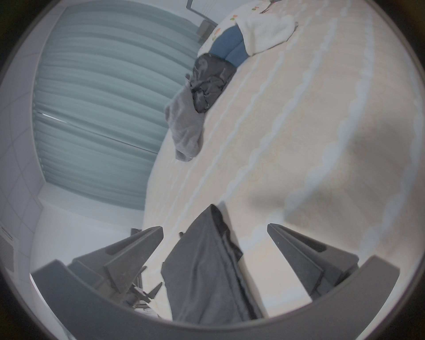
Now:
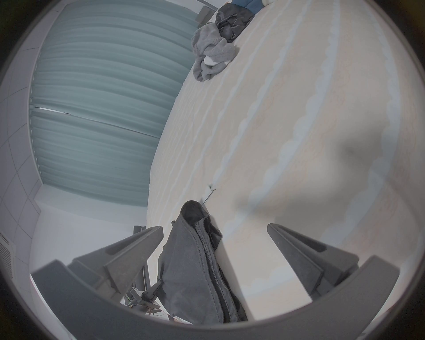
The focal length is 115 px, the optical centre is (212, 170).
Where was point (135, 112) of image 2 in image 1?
[135, 128]
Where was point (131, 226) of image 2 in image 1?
[129, 228]
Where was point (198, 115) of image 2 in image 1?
[172, 193]
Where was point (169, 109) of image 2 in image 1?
[167, 127]
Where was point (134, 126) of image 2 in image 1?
[134, 140]
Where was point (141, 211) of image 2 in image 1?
[139, 215]
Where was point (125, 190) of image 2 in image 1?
[124, 195]
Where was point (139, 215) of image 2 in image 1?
[137, 218]
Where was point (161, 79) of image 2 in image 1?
[159, 98]
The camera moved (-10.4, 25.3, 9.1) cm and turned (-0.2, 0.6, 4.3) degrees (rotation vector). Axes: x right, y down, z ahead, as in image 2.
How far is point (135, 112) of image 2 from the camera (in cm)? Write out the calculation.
Match in image 1: (135, 128)
Lens distortion: too large to triangulate
Depth ≈ 118.4 cm
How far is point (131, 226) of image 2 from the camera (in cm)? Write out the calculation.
Match in image 1: (129, 228)
Lens distortion: too large to triangulate
Depth ≈ 178.9 cm
